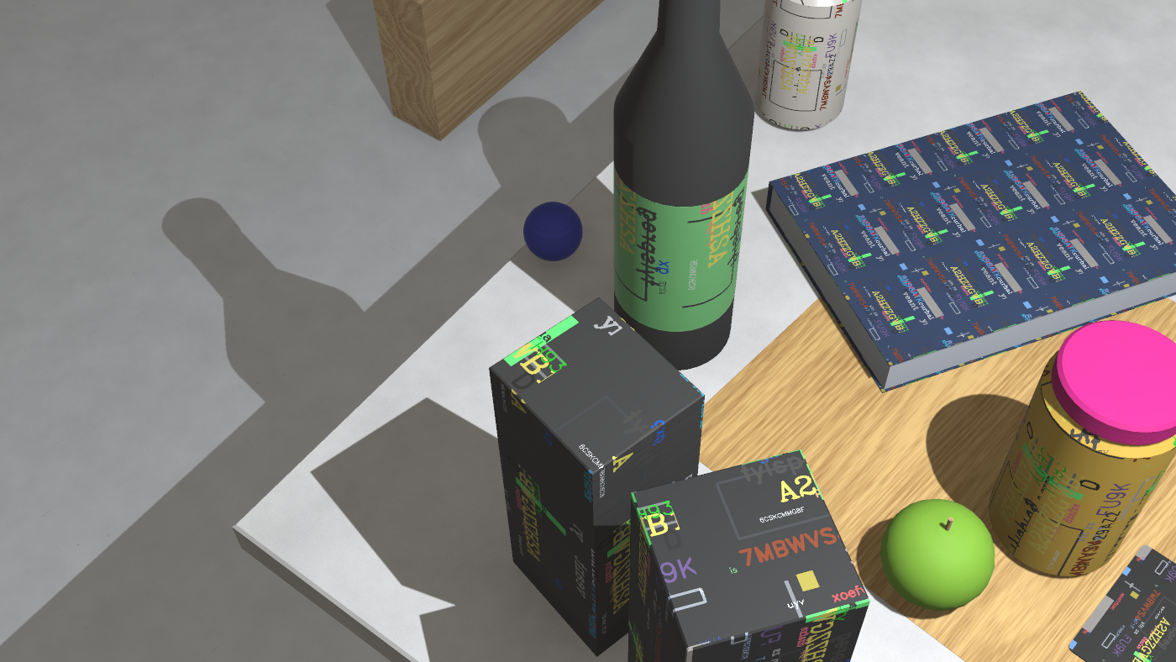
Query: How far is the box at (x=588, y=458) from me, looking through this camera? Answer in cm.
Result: 57.9 centimetres
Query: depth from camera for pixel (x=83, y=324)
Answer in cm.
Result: 176.9 centimetres
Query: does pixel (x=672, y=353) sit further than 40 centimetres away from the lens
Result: Yes
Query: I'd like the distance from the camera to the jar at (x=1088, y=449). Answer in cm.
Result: 65.0 centimetres
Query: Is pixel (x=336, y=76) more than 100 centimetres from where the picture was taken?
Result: Yes
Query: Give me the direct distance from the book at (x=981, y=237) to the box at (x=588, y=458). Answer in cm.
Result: 40.2 centimetres
